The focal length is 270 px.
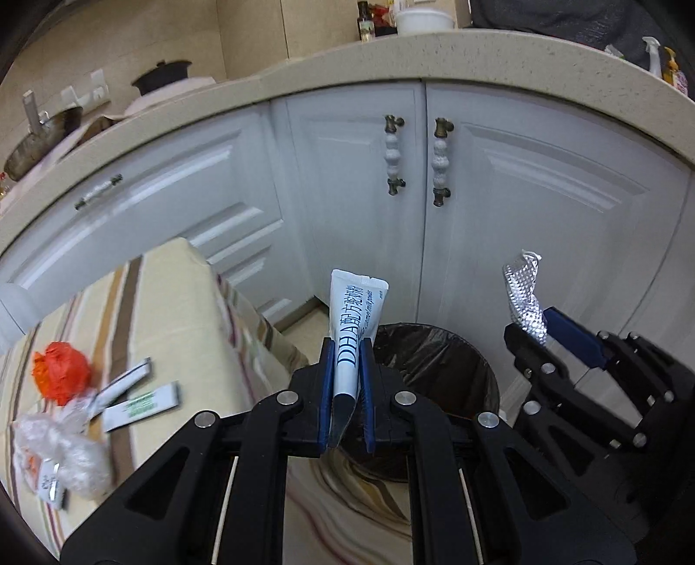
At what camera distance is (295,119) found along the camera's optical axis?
48.4cm

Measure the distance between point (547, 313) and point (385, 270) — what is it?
0.405 m

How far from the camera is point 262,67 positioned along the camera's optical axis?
1.974 feet

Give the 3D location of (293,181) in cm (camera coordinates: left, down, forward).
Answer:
(13.5, -24.5, 61.9)

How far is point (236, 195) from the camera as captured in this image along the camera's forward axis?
22.39 inches

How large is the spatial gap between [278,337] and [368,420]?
457 millimetres

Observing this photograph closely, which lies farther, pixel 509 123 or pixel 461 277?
pixel 461 277

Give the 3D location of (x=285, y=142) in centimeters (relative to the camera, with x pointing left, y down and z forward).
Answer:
(14.5, -32.1, 55.0)

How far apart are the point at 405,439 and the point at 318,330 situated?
34.13 inches

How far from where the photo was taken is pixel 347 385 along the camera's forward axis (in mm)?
94

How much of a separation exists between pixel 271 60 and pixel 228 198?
45.1 cm

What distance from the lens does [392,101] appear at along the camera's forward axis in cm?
30.6

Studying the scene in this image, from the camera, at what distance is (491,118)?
229 millimetres

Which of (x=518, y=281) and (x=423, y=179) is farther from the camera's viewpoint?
(x=423, y=179)

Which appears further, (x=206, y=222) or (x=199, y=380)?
(x=206, y=222)

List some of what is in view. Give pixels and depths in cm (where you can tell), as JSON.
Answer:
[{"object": "white sachet", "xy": [354, 322], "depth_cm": 13.1}, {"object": "black-lined trash bin", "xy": [461, 361], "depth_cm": 41.8}, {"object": "white cabinet doors", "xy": [361, 208], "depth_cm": 48.6}, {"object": "orange wad", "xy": [63, 374]}, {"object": "crumpled silver foil wrapper", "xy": [524, 295], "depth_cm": 14.6}, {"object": "clear plastic bag", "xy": [65, 448]}]

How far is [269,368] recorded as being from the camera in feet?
0.956

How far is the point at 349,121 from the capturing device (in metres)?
0.385
